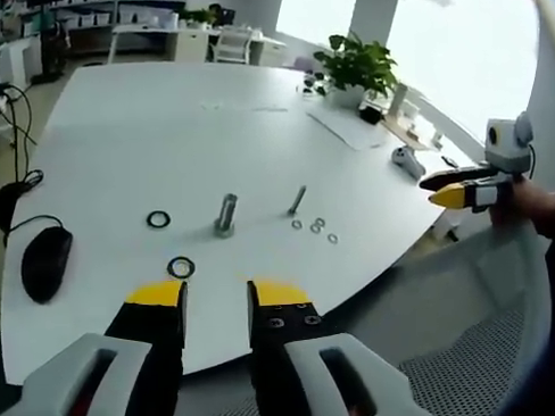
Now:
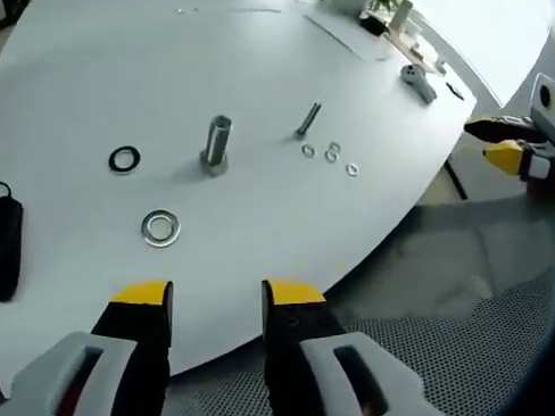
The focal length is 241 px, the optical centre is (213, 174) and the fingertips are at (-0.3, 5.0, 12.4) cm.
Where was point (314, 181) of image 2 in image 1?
[301, 246]
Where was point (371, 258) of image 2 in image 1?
[347, 310]
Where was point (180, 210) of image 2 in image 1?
[197, 259]
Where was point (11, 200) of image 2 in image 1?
[63, 230]
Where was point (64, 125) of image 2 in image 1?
[110, 187]
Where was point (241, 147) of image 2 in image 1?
[246, 218]
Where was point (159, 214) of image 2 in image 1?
[181, 260]
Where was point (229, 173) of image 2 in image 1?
[235, 236]
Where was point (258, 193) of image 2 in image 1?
[256, 252]
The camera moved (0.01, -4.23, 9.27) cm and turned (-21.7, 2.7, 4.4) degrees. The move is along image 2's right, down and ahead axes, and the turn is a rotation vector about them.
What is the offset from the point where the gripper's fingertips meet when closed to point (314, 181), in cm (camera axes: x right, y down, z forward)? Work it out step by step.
Same point in image 1: (301, 246)
Lens distortion: too large to triangulate
Depth ≈ 27.1 cm
Right of the camera ≈ 12.1 cm
Down from the camera ≈ 0.9 cm
Offset = (right, down, depth) - fingertips = (12.1, 0.9, 27.1) - (-0.3, 5.0, 12.4) = (12.4, -4.1, 14.7) cm
Between the fingers? no
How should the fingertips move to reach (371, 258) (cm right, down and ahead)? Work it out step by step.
Same point in image 1: (347, 310)
Lens distortion: too large to triangulate
Depth ≈ 23.4 cm
Right of the camera ≈ 19.2 cm
Down from the camera ≈ 10.3 cm
Offset = (right, down, depth) - fingertips = (19.2, 10.3, 23.4) - (-0.3, 5.0, 12.4) = (19.5, 5.3, 11.0) cm
Between the fingers? no
